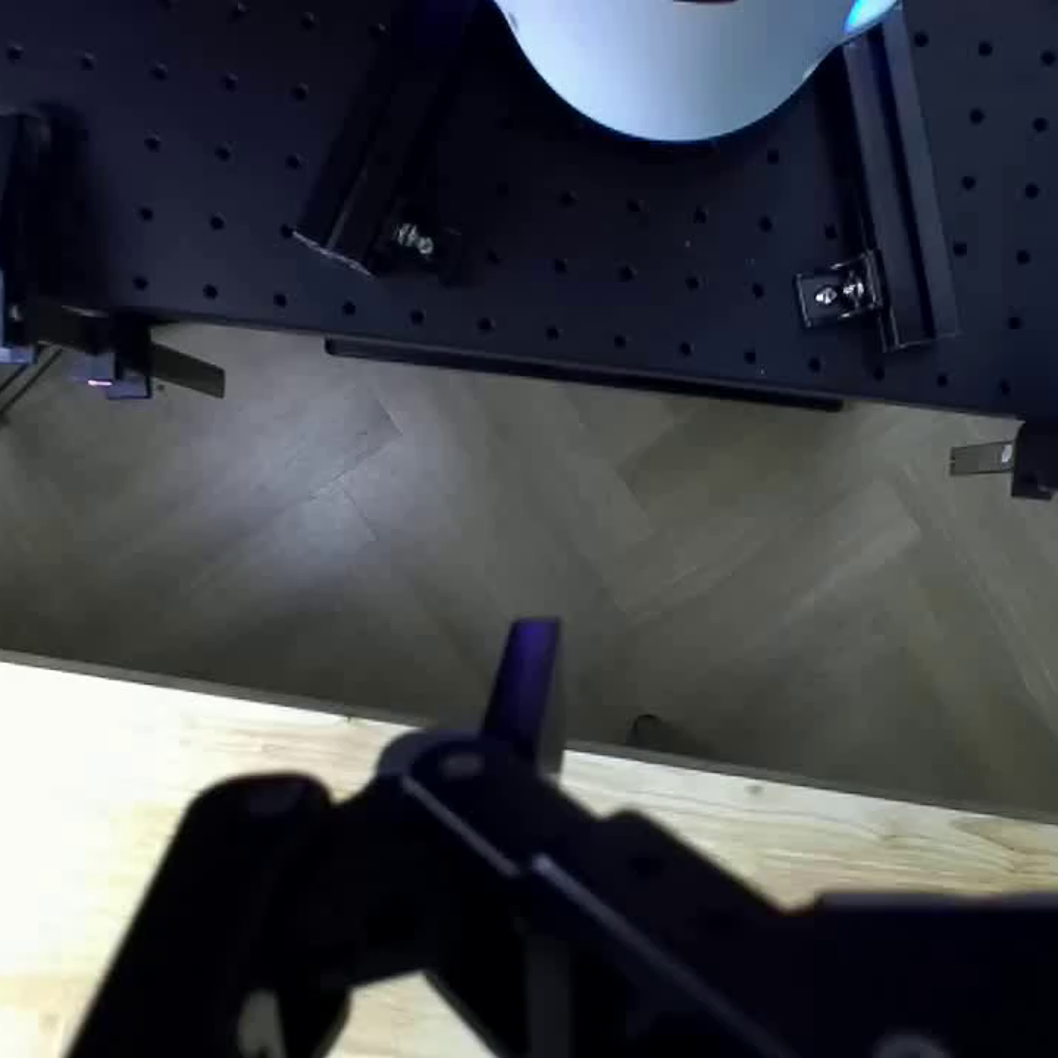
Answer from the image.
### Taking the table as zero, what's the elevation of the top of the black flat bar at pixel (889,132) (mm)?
About 111 mm.

